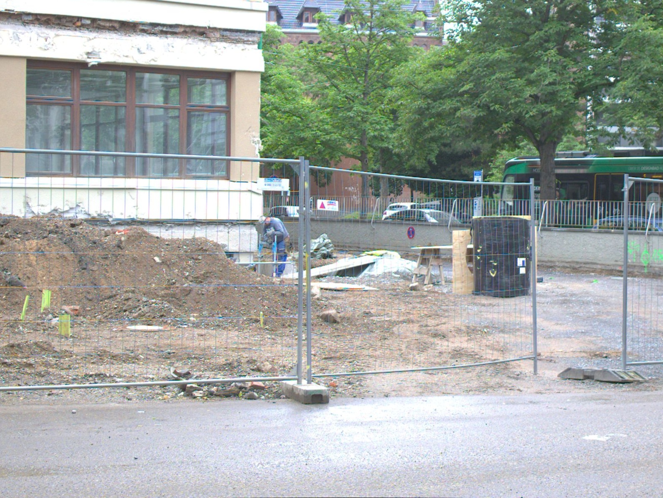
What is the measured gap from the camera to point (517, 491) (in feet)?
26.8

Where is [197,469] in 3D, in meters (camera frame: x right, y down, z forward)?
(-0.84, 1.36, 8.85)

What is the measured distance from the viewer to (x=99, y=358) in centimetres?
1379

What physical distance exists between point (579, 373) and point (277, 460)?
18.4 feet

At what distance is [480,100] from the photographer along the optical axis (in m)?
42.9

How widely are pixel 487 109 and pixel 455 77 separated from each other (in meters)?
1.85

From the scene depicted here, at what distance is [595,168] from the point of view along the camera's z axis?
163 feet

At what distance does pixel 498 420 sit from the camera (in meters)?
11.1

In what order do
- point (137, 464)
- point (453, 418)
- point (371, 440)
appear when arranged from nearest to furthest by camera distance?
1. point (137, 464)
2. point (371, 440)
3. point (453, 418)

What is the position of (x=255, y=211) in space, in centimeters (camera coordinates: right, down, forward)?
(-179, -87, 3362)

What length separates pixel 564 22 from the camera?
139 ft

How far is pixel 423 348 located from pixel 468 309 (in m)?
6.94

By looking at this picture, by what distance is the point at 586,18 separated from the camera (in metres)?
44.4

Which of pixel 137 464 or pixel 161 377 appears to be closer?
pixel 137 464

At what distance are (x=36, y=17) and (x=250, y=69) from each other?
210 inches

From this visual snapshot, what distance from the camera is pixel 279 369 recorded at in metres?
14.1

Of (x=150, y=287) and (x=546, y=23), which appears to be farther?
(x=546, y=23)

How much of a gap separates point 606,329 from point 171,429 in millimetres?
10902

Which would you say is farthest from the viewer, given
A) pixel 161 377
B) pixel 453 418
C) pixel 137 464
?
pixel 161 377

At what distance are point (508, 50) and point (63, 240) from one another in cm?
2374

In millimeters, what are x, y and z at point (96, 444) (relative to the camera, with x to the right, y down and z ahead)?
(-1601, 1321, 9684)

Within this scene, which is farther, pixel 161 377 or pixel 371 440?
pixel 161 377

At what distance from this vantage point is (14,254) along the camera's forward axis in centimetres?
1996
